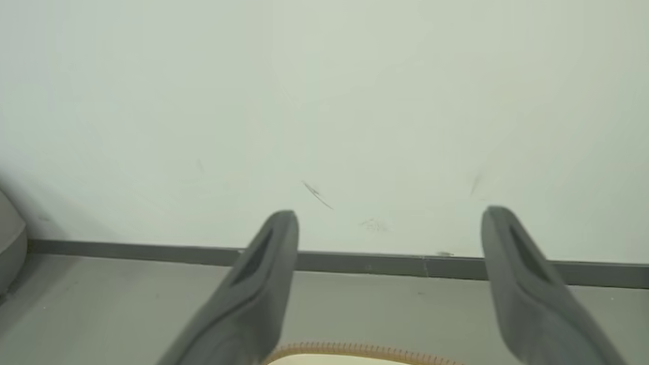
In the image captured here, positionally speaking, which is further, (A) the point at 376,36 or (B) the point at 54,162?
(B) the point at 54,162

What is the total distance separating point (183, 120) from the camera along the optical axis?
0.73 m

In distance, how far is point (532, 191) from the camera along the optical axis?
56.1 centimetres

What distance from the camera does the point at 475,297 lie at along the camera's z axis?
665mm

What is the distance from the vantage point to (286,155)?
2.260 feet

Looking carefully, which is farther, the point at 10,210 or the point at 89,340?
the point at 10,210

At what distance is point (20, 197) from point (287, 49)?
823 mm

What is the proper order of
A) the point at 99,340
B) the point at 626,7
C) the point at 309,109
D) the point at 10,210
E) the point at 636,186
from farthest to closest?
the point at 10,210 > the point at 99,340 > the point at 309,109 > the point at 636,186 > the point at 626,7

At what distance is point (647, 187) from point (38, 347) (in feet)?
3.30

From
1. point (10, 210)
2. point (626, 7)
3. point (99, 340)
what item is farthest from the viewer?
point (10, 210)

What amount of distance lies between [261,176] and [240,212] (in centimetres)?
10.5

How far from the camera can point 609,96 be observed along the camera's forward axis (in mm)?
460

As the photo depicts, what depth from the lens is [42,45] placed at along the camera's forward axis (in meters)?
0.75

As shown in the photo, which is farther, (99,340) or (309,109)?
(99,340)

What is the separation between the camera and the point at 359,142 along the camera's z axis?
2.046ft

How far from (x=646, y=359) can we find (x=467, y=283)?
0.26 meters

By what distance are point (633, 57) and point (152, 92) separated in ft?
2.07

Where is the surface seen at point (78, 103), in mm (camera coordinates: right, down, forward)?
(-402, -129, 799)

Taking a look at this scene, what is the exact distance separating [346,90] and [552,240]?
0.34 meters

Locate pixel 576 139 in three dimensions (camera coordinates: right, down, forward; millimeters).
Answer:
(287, -49, 500)

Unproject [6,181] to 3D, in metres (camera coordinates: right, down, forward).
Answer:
(-0.690, -0.001, 1.055)

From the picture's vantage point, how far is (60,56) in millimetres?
750

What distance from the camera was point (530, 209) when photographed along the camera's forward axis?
0.58m
